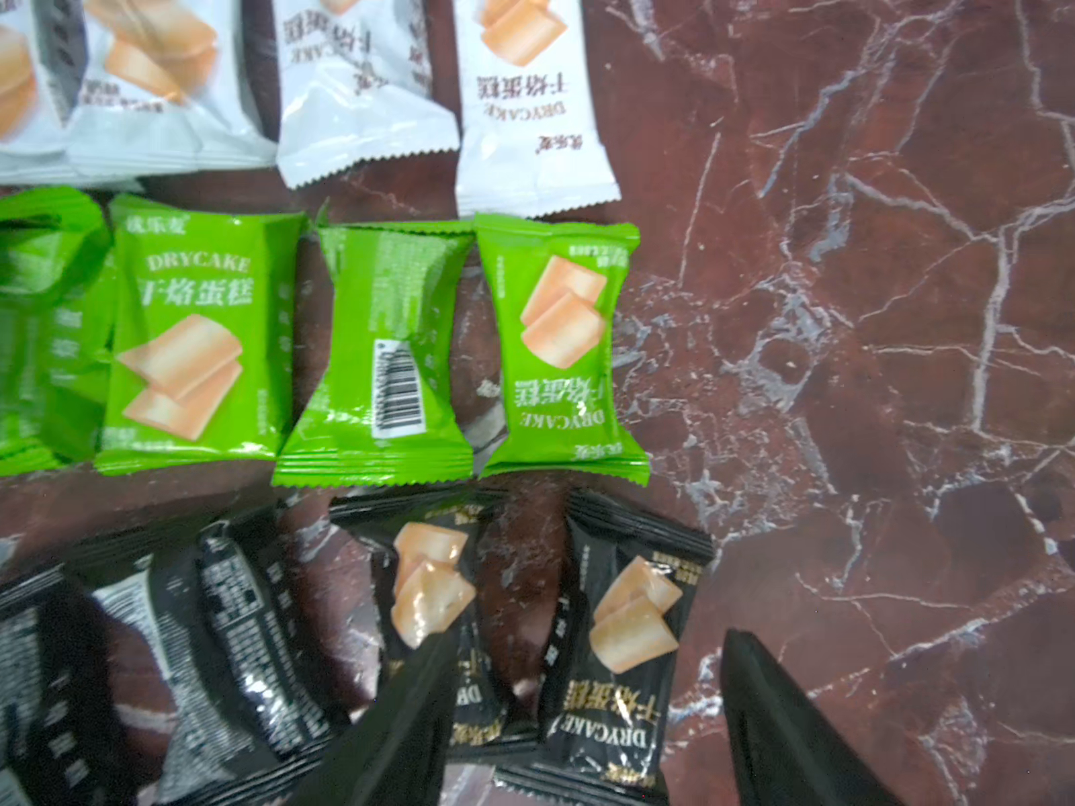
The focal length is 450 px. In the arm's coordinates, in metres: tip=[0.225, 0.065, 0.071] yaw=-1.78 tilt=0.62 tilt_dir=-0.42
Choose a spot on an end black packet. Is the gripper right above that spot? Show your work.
End black packet: pixel (624, 643)
Going straight down, the gripper lands at: (566, 588)
Gap right in the picture: about 0.017 m
Gap up in the picture: about -0.015 m
Picture right, in the arm's axes = (cos(yaw), sin(yaw)) = (cos(-1.78), sin(-1.78)) = (-0.208, -0.978)
Picture up, in the arm's axes = (-sin(yaw), cos(yaw)) = (0.978, -0.208)
Move = gap right * picture right + gap up * picture up = 0.017 * (-0.208, -0.978) + (-0.015) * (0.978, -0.208) = (-0.018, -0.014) m
Goal = tip + move = (0.225, 0.065) + (-0.018, -0.014) = (0.207, 0.051) m
Length of the move = sqrt((-0.018)^2 + (-0.014)^2) = 0.023 m
Lined up (within 0.02 m)? 0.023 >= 0.02, so no
